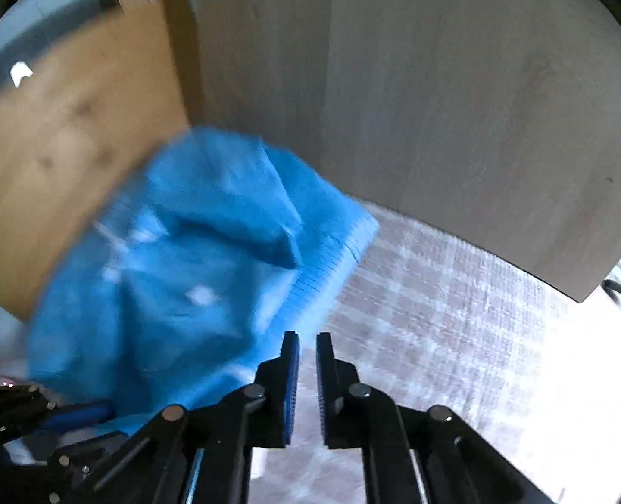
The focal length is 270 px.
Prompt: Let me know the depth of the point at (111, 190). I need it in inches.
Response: 11.1 inches

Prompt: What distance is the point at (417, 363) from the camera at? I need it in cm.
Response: 19.8 centimeters

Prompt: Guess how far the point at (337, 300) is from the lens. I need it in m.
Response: 0.233 meters

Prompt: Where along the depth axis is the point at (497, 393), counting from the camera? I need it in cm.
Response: 17.3 centimeters

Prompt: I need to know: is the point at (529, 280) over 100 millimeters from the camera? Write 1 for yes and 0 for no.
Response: 1

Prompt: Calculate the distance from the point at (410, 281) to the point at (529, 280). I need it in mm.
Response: 159 millimeters

